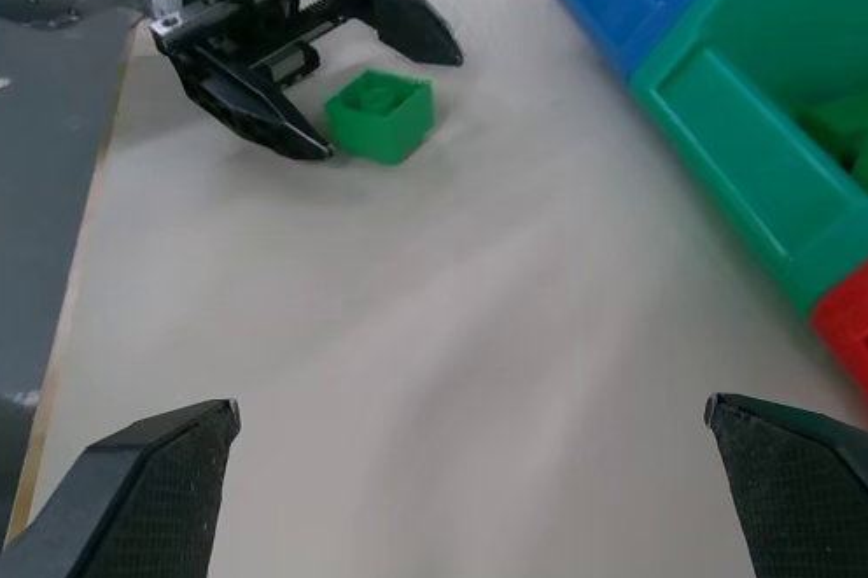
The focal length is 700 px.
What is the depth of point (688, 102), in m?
0.23
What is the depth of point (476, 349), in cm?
21.4
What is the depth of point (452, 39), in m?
0.33
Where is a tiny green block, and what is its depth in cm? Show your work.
Location: (380, 118)
Edges: (326, 105), (432, 128)
Span in the image = sqrt((432 - 326)^2 + (128 - 105)^2) = 108 px
Real span ≈ 4.5 cm
Depth = focal length * real span / span in the image = 700 * 4.5 / 108 = 29.2 cm
